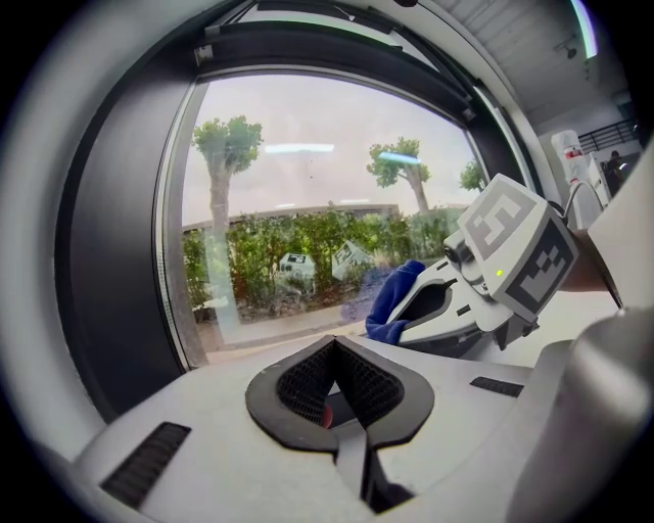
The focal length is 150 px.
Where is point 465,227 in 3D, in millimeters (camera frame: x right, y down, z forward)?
(119, -28, 112)

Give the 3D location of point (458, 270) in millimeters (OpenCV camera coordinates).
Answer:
(120, 11, 124)

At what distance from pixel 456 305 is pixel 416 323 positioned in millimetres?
44

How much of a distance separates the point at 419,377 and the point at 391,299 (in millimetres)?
144

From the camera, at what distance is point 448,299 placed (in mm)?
124

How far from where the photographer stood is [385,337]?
156mm

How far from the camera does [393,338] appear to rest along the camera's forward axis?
0.148 metres

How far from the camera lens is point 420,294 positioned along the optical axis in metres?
0.164

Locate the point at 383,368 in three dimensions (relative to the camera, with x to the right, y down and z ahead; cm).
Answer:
(2.5, 5.4, 6.4)

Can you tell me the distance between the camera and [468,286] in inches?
4.36

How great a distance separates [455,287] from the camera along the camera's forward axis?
0.405ft

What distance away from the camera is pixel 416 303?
0.167m

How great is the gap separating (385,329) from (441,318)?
0.064 metres

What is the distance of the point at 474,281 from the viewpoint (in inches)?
4.04

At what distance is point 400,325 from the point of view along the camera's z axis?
0.152m
